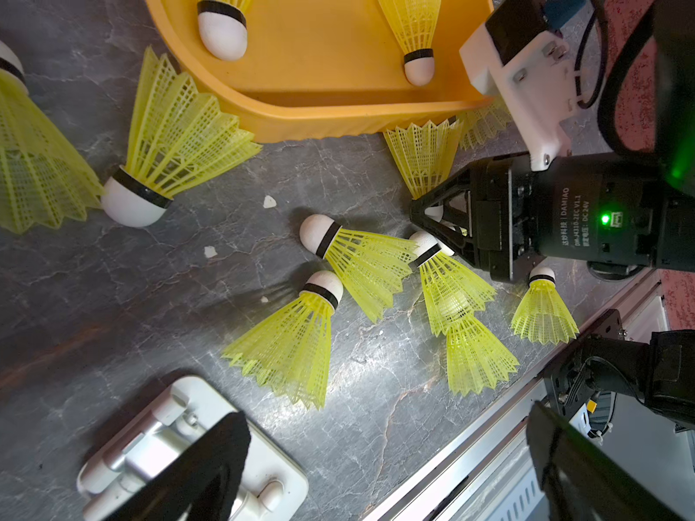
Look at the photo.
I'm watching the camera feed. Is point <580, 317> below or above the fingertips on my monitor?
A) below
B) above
B) above
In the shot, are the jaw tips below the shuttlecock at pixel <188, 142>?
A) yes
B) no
A) yes
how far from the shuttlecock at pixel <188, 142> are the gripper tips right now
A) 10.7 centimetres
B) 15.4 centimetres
B) 15.4 centimetres
